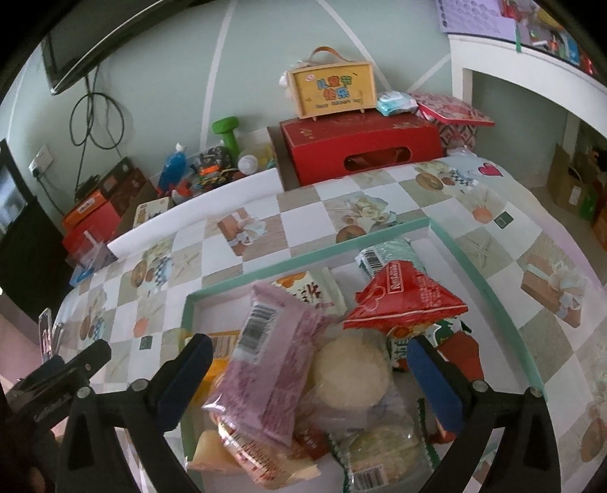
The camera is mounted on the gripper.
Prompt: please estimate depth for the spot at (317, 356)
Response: 0.151 m.

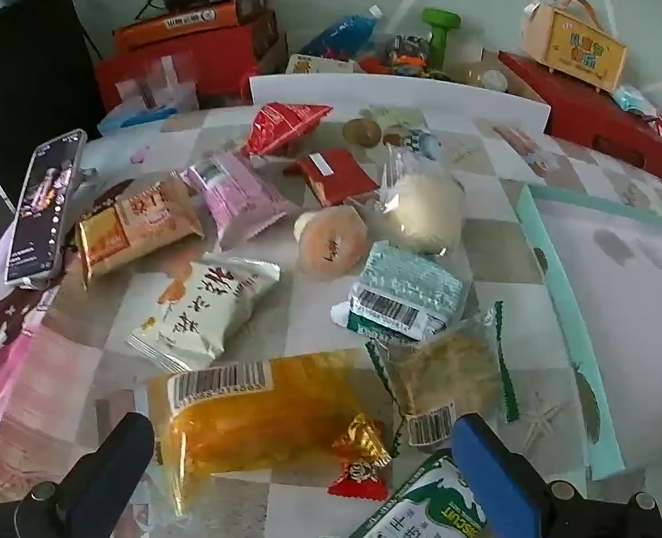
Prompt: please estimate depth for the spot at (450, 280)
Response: 0.195 m.

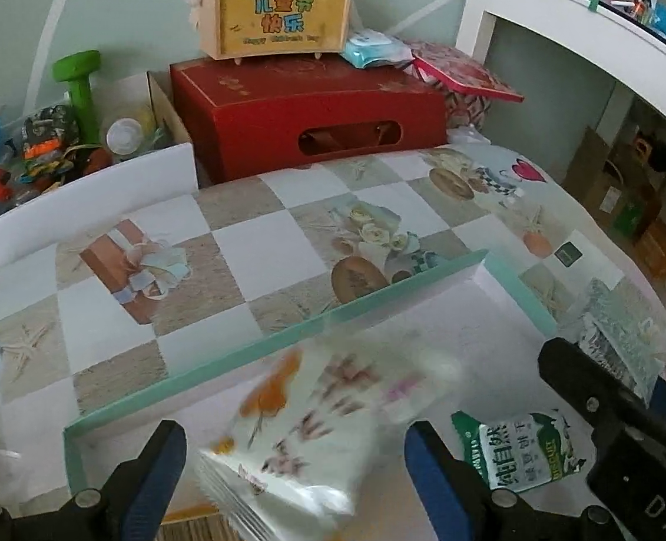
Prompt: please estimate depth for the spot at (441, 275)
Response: 0.236 m.

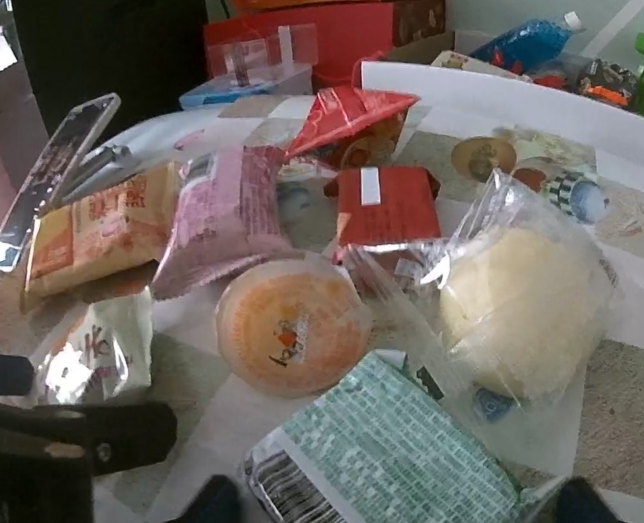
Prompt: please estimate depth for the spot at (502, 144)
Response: 0.242 m.

